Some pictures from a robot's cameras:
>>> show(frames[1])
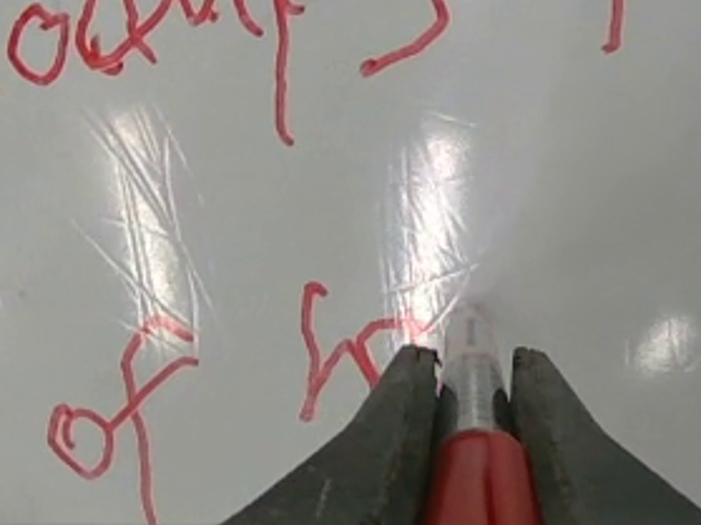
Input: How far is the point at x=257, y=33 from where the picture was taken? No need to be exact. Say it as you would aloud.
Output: Two hundred thirty-eight millimetres
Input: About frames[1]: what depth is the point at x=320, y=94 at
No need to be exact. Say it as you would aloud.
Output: Two hundred thirty-eight millimetres
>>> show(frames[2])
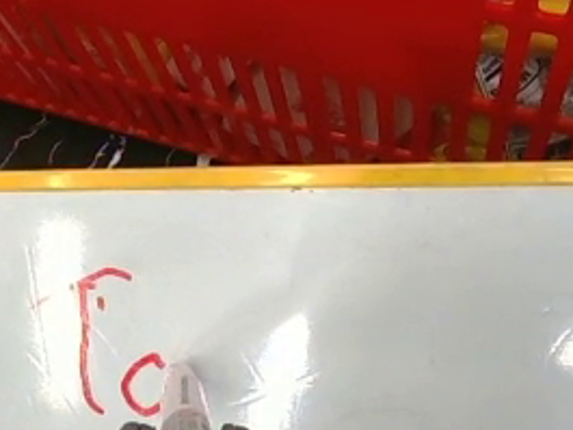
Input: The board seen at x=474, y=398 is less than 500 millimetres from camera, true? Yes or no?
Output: Yes
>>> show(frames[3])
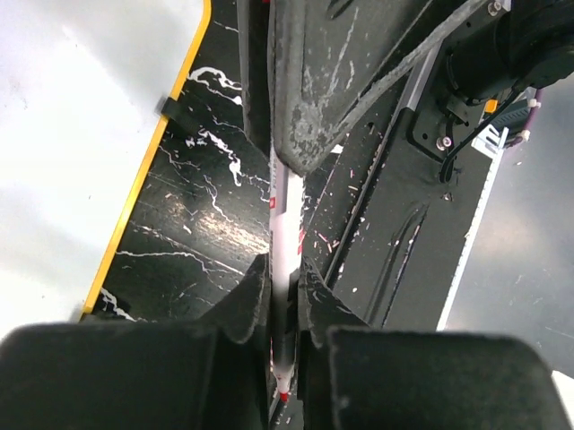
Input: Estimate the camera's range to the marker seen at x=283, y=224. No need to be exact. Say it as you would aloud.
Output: Ninety-nine millimetres
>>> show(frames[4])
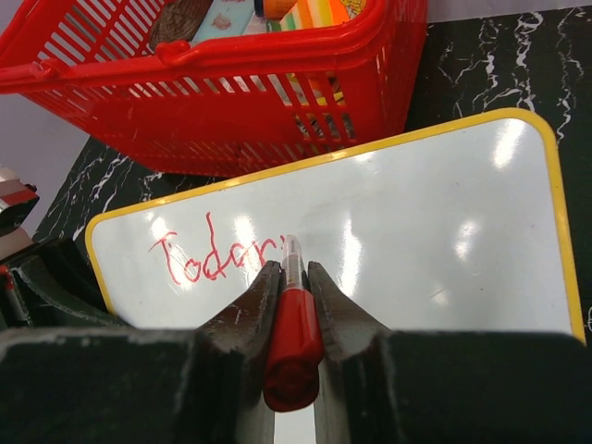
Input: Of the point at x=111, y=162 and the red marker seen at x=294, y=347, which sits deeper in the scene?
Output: The point at x=111, y=162
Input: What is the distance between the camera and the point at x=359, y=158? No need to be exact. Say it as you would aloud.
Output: Two hundred twenty-seven millimetres
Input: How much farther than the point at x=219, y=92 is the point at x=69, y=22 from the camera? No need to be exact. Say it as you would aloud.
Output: One hundred fifty-seven millimetres
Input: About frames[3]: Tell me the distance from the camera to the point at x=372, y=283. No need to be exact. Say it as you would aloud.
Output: Three hundred twenty-three millimetres
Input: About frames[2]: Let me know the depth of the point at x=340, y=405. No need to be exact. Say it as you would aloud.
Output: Two hundred thirty-three millimetres
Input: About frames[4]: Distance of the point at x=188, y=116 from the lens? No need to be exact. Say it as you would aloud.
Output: Three hundred fifty-five millimetres
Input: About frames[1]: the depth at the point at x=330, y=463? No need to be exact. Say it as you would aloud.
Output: One hundred two millimetres
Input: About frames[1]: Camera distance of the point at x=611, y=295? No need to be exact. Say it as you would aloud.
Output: Two hundred thirty-three millimetres
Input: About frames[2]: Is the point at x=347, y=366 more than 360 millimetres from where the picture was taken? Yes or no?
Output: No
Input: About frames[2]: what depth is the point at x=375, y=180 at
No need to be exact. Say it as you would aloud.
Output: Two hundred twenty-five millimetres
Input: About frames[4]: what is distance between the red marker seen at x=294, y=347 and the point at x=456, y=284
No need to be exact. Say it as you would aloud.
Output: One hundred eighty-one millimetres
